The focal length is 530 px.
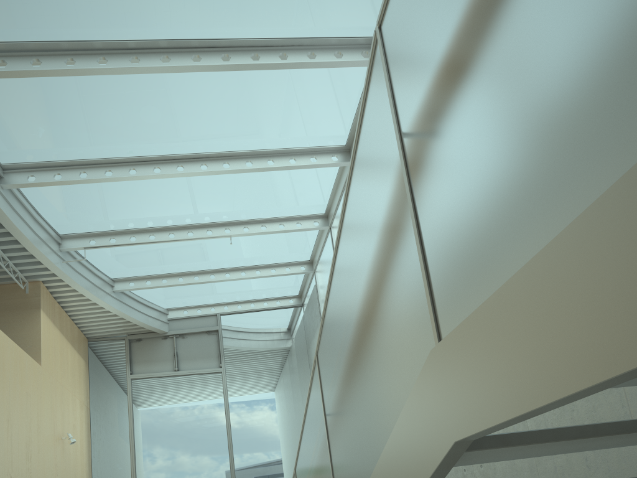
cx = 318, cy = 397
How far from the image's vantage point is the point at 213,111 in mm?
6239

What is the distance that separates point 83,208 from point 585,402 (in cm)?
720

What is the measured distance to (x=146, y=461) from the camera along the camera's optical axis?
10863 mm

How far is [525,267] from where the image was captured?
3.00 ft

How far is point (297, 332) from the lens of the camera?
39.7 ft

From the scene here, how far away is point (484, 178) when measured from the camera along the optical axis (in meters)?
1.06

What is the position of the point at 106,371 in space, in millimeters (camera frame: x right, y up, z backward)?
(-4497, 551, -11187)

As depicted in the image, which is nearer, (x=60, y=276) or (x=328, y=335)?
(x=328, y=335)

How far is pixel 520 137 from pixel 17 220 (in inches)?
297

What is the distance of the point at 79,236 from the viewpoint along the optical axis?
8.22m

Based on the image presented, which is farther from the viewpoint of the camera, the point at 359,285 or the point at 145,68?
the point at 145,68

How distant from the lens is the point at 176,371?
449 inches

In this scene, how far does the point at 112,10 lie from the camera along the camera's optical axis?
480cm

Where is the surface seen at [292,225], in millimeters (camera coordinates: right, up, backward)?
(-445, 2889, -8899)

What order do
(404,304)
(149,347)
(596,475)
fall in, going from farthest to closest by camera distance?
(149,347)
(596,475)
(404,304)

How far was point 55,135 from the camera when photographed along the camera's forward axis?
6139mm

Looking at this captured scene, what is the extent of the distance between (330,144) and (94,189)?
3280mm

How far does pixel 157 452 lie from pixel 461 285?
10511mm

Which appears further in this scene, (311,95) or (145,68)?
(311,95)

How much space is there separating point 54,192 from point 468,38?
7.46m

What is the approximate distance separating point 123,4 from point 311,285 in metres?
6.61

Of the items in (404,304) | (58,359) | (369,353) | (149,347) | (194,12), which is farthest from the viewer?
(149,347)

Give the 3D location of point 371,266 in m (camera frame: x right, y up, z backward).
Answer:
(0.18, 0.45, -1.83)
